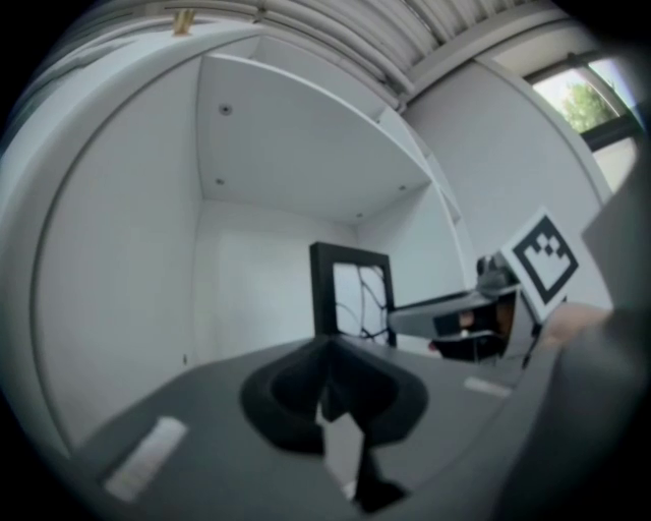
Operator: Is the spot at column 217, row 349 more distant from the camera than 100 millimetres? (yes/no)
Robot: yes
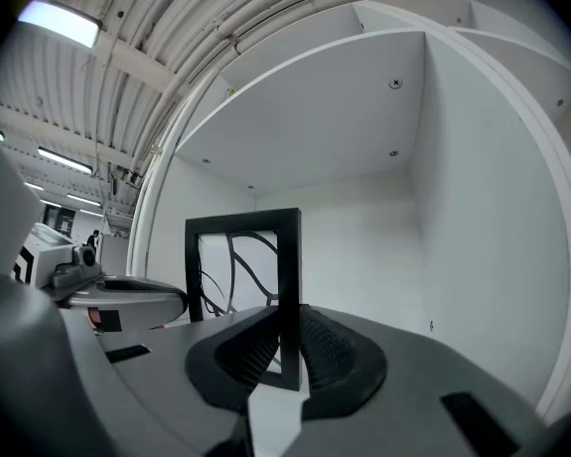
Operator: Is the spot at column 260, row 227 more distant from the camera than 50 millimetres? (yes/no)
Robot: yes
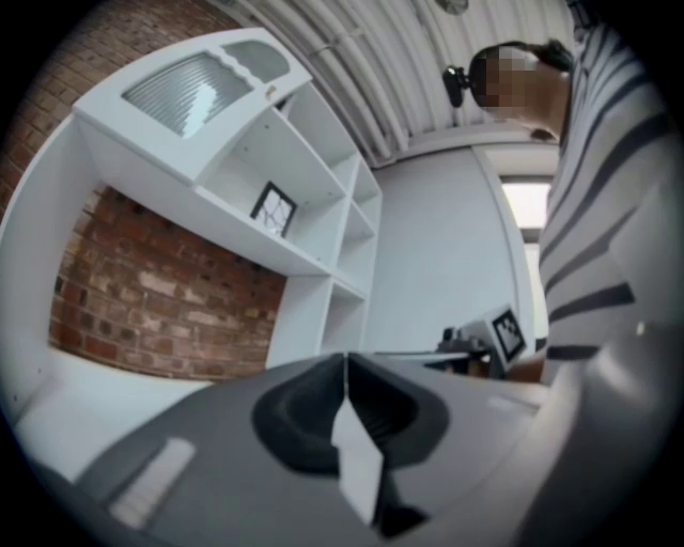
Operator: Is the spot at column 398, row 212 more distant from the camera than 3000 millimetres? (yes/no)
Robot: no
